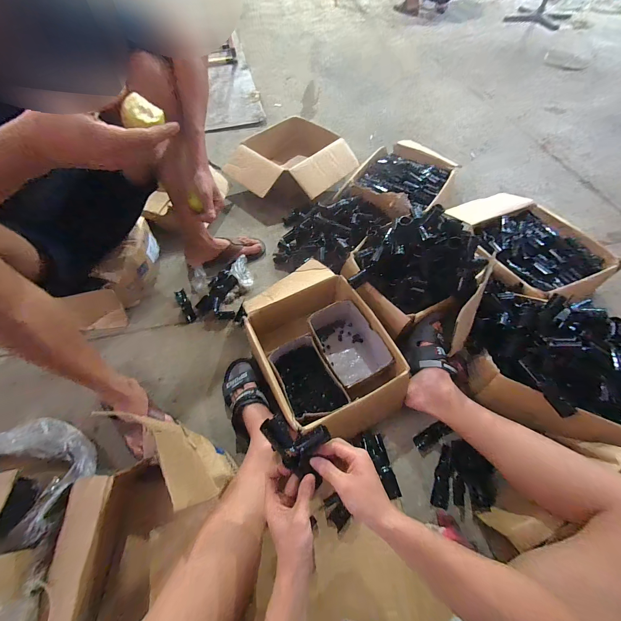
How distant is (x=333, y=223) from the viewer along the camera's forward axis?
906mm

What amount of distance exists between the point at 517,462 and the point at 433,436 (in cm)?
17.4

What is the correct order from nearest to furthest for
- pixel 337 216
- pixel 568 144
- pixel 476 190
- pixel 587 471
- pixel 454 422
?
pixel 587 471 → pixel 454 422 → pixel 337 216 → pixel 476 190 → pixel 568 144

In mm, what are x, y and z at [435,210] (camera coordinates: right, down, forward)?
(313, -249, 683)

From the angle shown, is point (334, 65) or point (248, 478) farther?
point (334, 65)

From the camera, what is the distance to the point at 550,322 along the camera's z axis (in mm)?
624

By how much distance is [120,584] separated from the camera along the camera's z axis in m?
0.50

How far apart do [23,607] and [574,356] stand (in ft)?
3.71

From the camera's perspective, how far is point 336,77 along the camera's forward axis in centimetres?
186.0

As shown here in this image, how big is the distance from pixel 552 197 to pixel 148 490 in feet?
5.60

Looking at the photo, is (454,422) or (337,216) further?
(337,216)

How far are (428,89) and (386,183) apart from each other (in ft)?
3.82

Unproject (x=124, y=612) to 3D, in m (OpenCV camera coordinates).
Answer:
(-0.319, 0.518, 0.471)

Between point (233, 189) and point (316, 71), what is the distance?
1433mm

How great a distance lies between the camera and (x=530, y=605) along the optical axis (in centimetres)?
31.1

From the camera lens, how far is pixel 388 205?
0.92 metres

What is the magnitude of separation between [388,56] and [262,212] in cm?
182.4

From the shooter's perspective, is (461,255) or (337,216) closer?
(461,255)

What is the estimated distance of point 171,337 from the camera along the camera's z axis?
812mm

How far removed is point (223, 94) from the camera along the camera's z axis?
1692 millimetres

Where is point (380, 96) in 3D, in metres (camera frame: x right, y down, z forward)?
(0.438, -1.341, 1.716)

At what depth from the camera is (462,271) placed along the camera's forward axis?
669mm

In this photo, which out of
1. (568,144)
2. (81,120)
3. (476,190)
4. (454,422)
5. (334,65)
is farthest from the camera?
(334,65)
